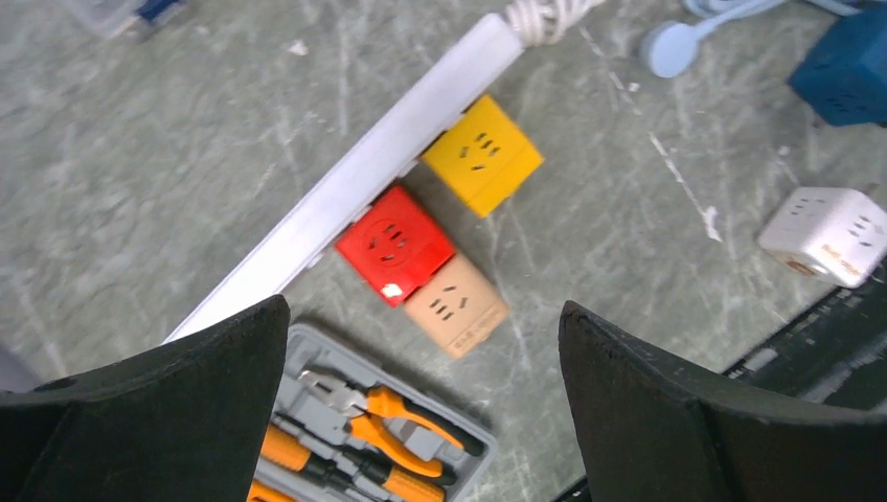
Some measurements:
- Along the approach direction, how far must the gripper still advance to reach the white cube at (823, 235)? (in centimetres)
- The fingertips would draw even with the white cube at (823, 235) after a forward move of 14.0 cm.
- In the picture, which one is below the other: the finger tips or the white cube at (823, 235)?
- The finger tips appear below the white cube at (823, 235) in the picture.
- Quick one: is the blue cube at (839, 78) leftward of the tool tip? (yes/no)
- No.
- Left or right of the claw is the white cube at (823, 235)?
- To bring the tool in line with the white cube at (823, 235), nudge it right.
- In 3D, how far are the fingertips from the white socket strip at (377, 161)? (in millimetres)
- Distance from the claw tips to the white socket strip at (377, 161) is estimated at 147 mm.
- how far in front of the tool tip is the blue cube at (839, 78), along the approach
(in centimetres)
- Counting only the direction the gripper points, the blue cube at (839, 78) is ahead of the jaw tips by 22.6 cm.
